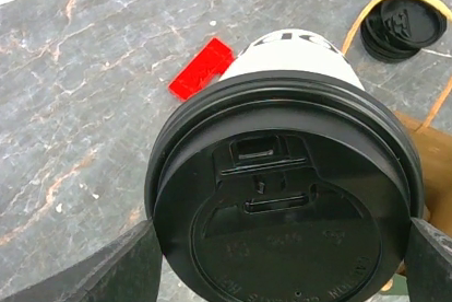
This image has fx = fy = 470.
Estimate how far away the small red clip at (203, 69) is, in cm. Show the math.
Real span: about 9.5 cm
Edge pixels: (178, 96), (227, 45)
Apparent span = sqrt((227 - 178)^2 + (96 - 45)^2) = 71 px
Distance from the camera = focal length * real span / apparent span = 470 * 9.5 / 71 = 62.9 cm
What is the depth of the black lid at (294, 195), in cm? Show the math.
Real span: about 8.2 cm
Edge pixels: (145, 195), (421, 195)
Apparent span = 421 - 145 = 276 px
Distance from the camera = focal length * real span / apparent span = 470 * 8.2 / 276 = 14.0 cm
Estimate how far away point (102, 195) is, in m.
0.604
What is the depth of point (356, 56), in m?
0.669
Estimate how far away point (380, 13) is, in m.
0.628
